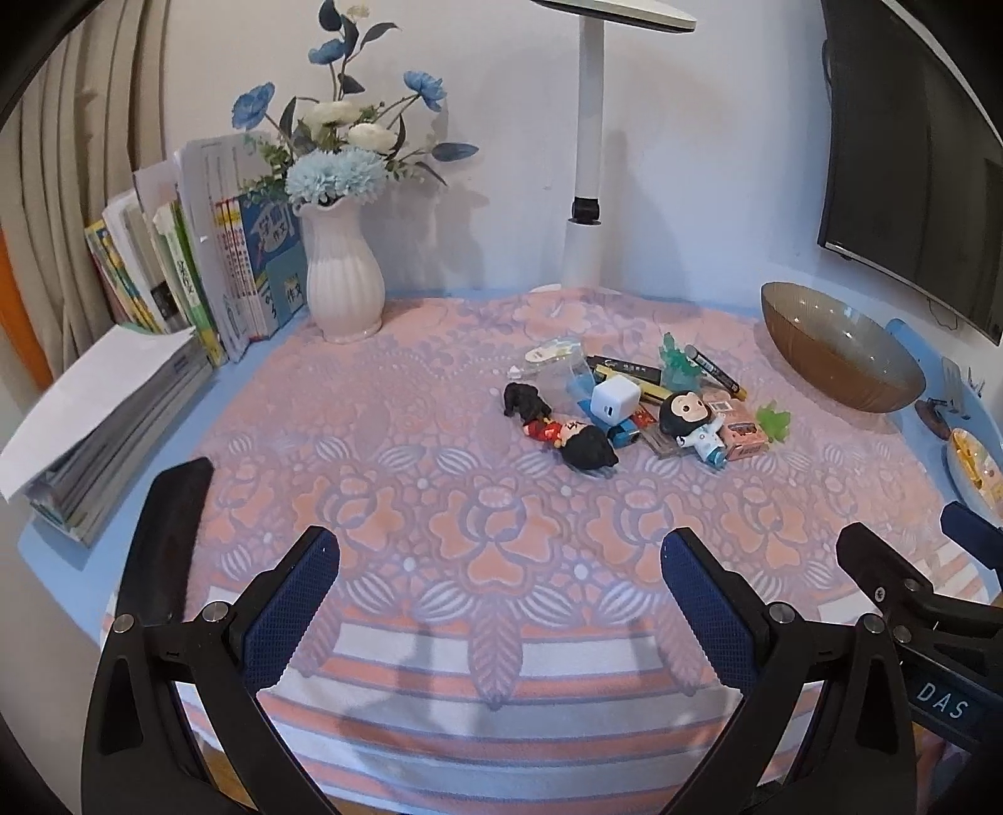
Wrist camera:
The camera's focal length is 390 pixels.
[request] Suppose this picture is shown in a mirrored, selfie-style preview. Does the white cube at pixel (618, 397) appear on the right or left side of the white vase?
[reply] left
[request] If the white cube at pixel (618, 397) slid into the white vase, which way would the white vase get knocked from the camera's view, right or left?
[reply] left
